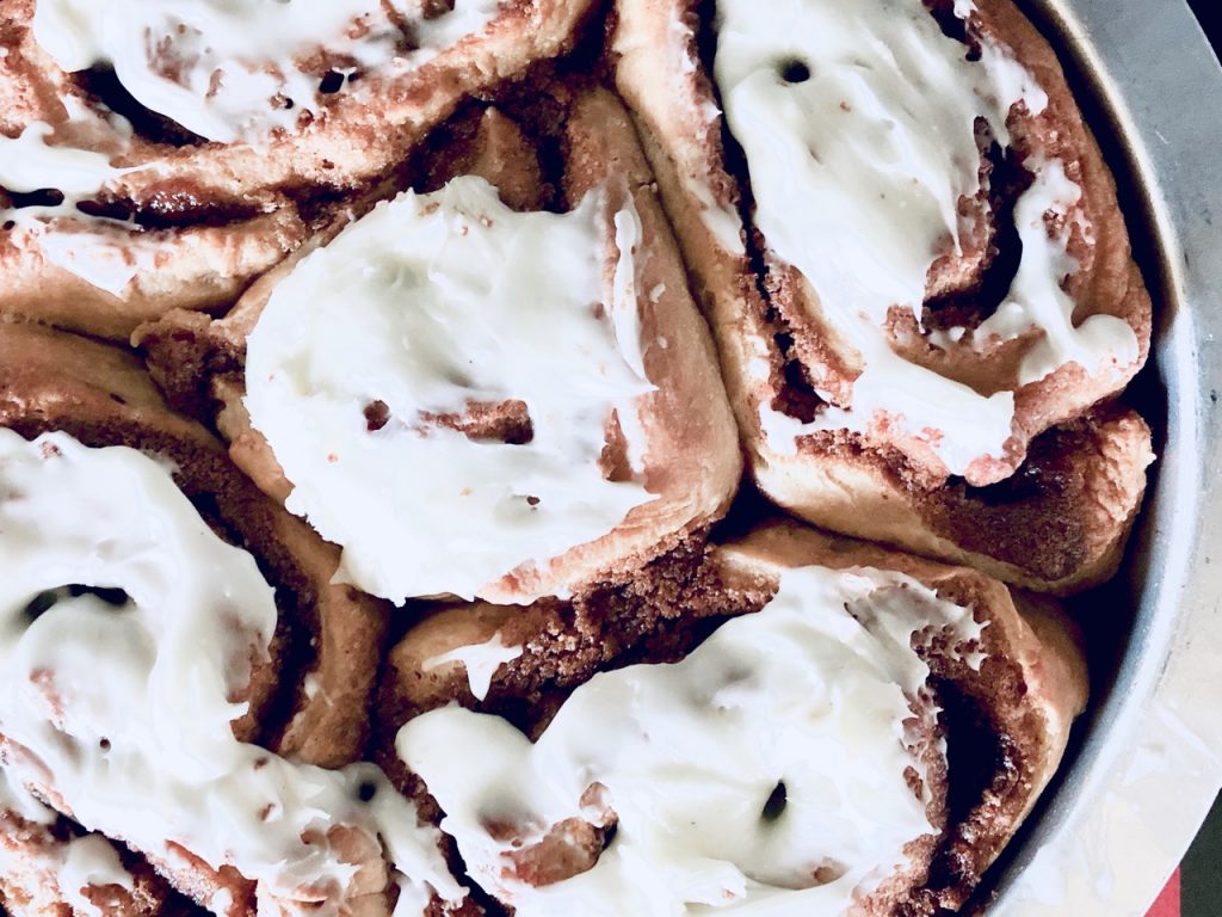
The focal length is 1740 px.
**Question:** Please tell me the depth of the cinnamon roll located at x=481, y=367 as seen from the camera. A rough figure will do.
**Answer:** 0.28 m.

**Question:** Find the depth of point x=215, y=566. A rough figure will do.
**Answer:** 0.28 m.

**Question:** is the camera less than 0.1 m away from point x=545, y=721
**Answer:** No.

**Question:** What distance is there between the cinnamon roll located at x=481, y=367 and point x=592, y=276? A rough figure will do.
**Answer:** 0.02 m.

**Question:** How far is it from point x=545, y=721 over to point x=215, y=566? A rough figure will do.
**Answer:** 0.06 m.

